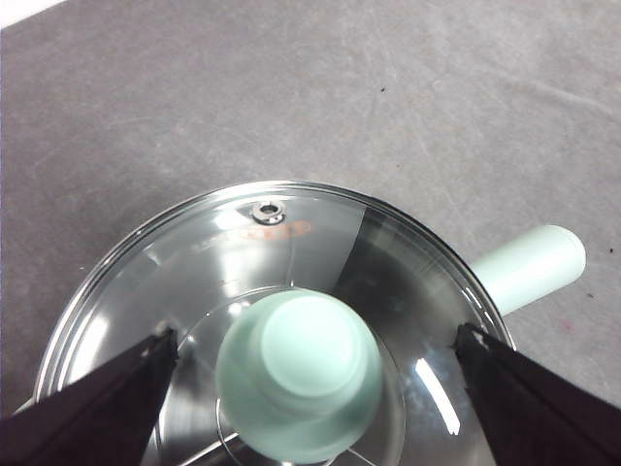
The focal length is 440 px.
How far must the end effector travel sideways and vertically to aim directly at the lid at (x=234, y=247)? Tell me briefly. Roughly 3.5 cm left and 0.3 cm up.
